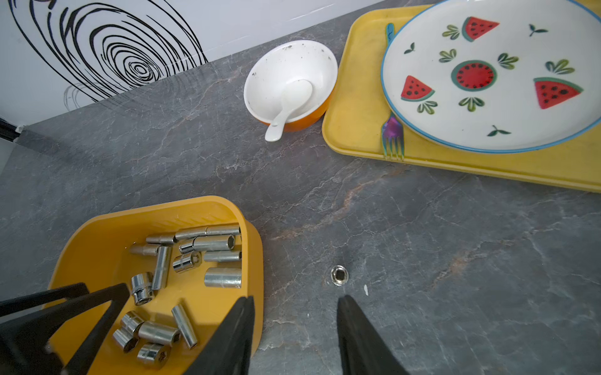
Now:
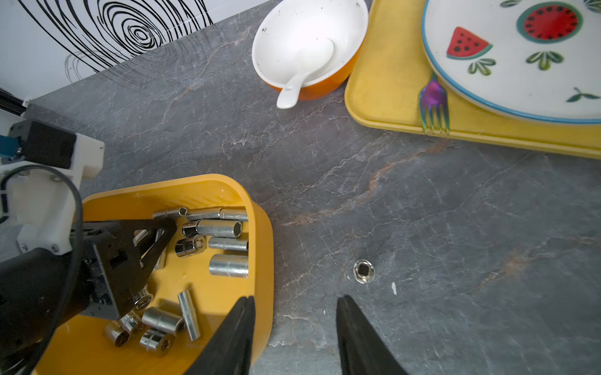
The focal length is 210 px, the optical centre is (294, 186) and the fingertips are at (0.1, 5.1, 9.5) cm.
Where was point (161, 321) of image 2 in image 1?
[158, 334]
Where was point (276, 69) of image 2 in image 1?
[264, 106]
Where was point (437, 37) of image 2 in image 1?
[393, 83]
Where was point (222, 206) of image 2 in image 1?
[217, 224]
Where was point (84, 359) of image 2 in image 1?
out of view
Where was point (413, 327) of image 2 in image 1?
[382, 323]
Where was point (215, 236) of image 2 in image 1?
[210, 250]
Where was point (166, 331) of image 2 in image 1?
[163, 343]
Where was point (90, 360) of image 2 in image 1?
out of view
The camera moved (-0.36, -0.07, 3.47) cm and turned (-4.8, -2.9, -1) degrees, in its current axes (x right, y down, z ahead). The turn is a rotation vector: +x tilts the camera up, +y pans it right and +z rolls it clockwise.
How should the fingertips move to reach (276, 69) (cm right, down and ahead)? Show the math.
In image 1: (264, 106)
Lens distortion: small, but non-square pixels can throw off triangulation
Depth by eye ≈ 23.5 cm
Right of the camera ≈ -2.0 cm
Down from the camera ≈ -12.3 cm
Offset = (right, down, depth) - fingertips = (-2.0, -12.3, 23.5) - (0.1, 5.1, 9.5) = (-2.1, -17.4, 14.0) cm
If I closed now, would that point be between the fingertips? no
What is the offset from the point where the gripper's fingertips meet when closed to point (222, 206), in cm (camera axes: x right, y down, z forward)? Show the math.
In image 1: (217, 224)
Lens distortion: small
With the camera's turn undone = (217, 224) rotated by (4.8, 2.9, 1) degrees = (229, 204)
Disparity in x = 229 - 222 = 7 px, too small to triangulate
Depth by eye ≈ 24.3 cm
Right of the camera ≈ -8.3 cm
Down from the camera ≈ 2.1 cm
Offset = (right, down, depth) - fingertips = (-8.3, 2.1, 24.3) - (0.1, 5.1, 9.5) = (-8.4, -3.0, 14.8) cm
If I closed now, would that point be between the fingertips? no
